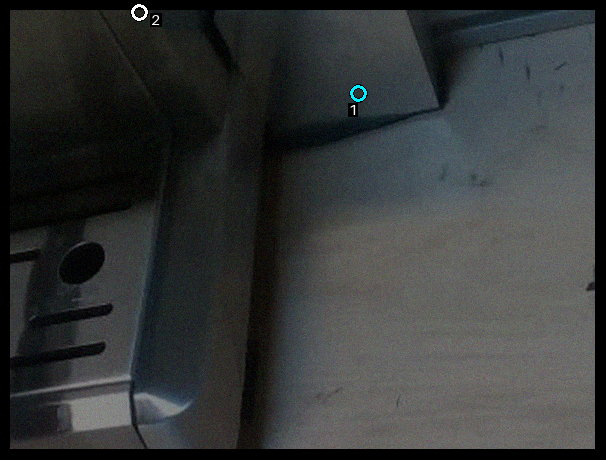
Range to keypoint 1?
about 0.461 m
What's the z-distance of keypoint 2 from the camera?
about 0.390 m
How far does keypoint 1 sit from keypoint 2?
about 0.112 m
